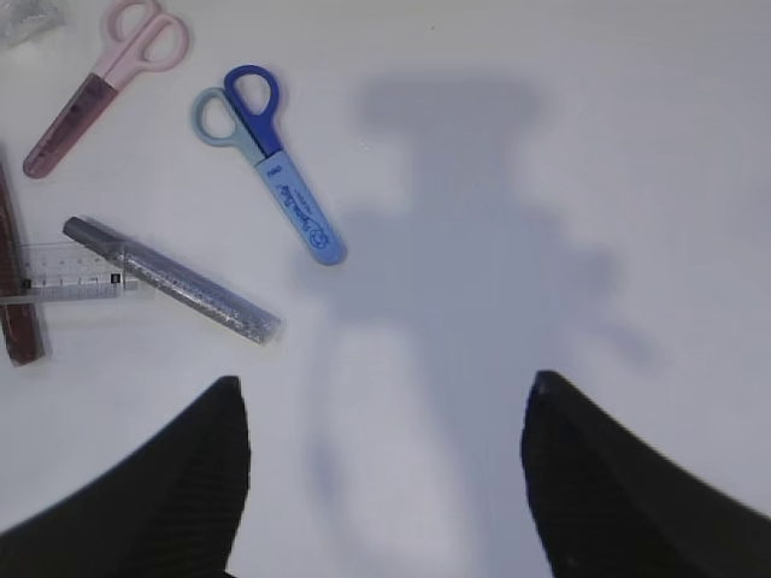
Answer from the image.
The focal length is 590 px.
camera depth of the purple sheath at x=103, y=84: 34.0 cm.
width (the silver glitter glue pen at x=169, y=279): 1.8 cm.
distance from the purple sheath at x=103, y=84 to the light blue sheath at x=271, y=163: 11.2 cm.
